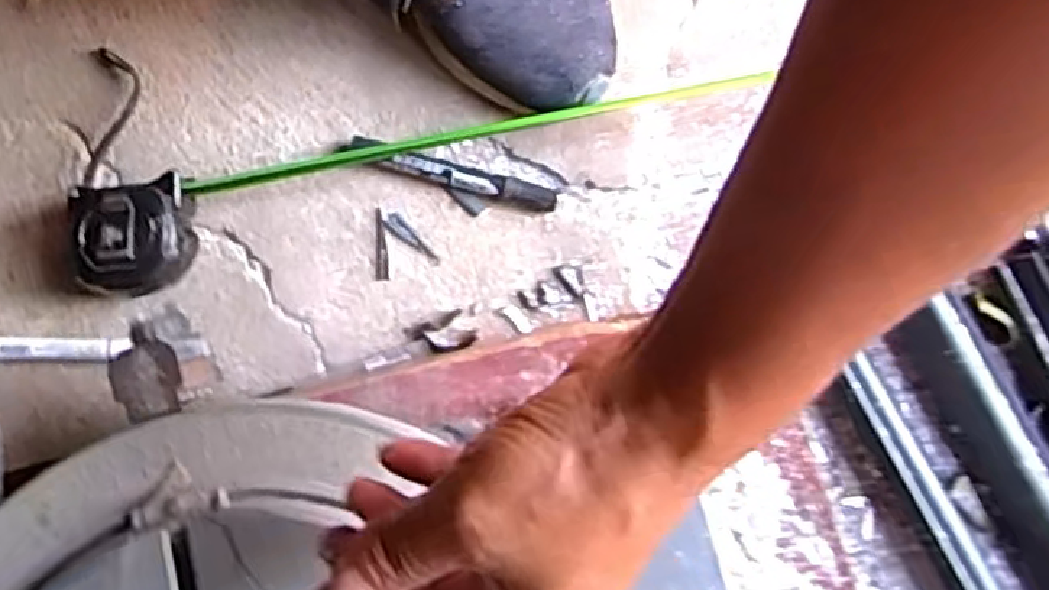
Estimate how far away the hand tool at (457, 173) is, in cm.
56.6
